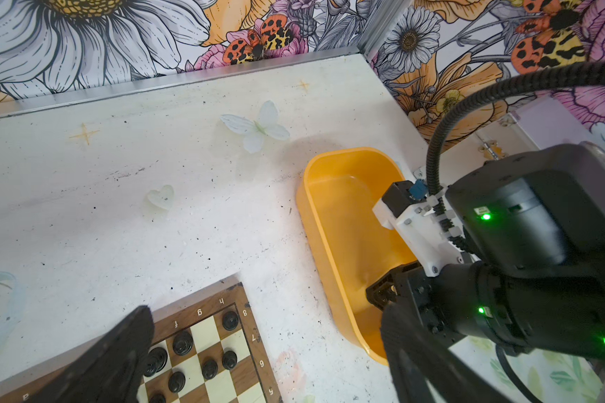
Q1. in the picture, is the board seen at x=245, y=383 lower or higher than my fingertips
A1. lower

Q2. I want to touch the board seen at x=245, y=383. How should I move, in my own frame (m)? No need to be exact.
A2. 0.02 metres left, then 0.20 metres down, then 0.07 metres forward

